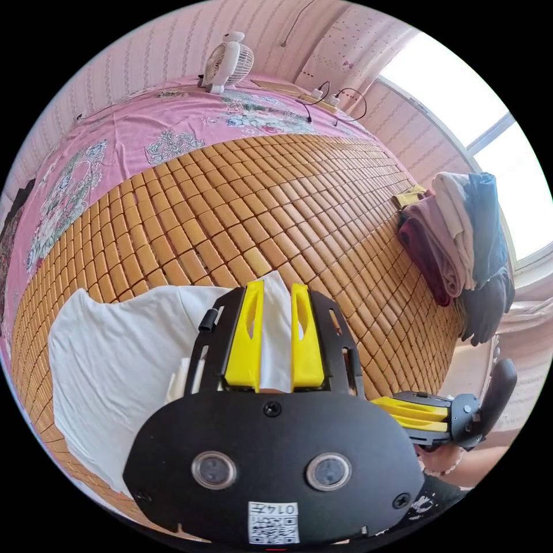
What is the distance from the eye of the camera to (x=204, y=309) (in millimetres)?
227

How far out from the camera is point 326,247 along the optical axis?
33.9 centimetres

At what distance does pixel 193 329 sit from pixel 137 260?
0.548 feet

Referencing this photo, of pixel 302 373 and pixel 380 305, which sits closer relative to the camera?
pixel 302 373

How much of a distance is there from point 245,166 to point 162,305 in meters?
0.363

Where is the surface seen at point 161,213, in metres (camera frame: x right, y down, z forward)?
(-0.233, -0.136, 0.254)

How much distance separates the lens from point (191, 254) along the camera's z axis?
256 millimetres

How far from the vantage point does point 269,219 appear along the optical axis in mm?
315

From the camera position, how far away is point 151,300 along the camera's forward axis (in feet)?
0.671

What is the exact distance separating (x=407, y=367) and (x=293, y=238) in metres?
0.466

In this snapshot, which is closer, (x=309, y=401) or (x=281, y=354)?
(x=309, y=401)

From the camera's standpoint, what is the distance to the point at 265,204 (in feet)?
1.058

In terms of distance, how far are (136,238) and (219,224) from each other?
0.549 feet

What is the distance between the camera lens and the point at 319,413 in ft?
0.144

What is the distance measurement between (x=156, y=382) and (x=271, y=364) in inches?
7.66

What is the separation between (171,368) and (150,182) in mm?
395

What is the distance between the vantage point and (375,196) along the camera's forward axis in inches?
18.19

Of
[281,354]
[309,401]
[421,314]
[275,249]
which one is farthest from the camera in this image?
[421,314]

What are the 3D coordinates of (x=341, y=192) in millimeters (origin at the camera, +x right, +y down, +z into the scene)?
(185, -265, 409)

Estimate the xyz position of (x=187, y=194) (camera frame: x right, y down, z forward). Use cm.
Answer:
(-19.1, -18.4, 27.8)

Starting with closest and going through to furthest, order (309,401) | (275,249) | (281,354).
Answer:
(309,401), (281,354), (275,249)

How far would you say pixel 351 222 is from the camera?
0.384 meters

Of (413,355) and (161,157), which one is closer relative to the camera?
(161,157)
